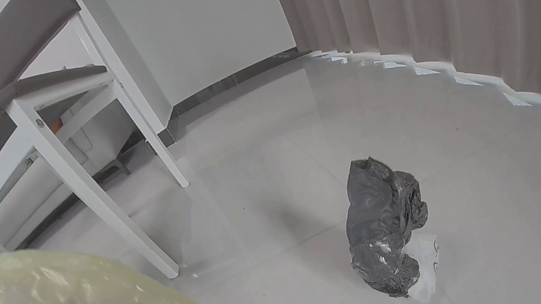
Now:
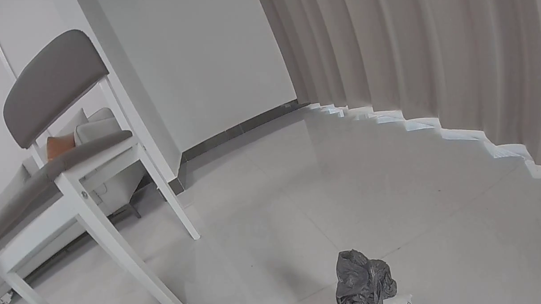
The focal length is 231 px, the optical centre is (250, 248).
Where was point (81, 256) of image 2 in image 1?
[71, 220]
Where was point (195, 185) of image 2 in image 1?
[186, 136]
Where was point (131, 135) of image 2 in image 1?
[106, 71]
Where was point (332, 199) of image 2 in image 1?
[336, 136]
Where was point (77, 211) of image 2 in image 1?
[32, 143]
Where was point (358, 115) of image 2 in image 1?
[363, 60]
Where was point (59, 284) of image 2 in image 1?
[50, 250]
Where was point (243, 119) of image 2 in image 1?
[238, 69]
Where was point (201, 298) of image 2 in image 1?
[187, 247]
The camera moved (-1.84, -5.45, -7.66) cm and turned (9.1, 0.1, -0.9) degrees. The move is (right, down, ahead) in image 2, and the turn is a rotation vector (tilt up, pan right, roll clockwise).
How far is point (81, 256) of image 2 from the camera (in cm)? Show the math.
Same point in image 1: (71, 220)
Lens distortion: too large to triangulate
Depth by eye ≈ 134.8 cm
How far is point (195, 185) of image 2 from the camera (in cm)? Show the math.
Same point in image 1: (186, 136)
Lens distortion: too large to triangulate
Depth by eye ≈ 132.8 cm
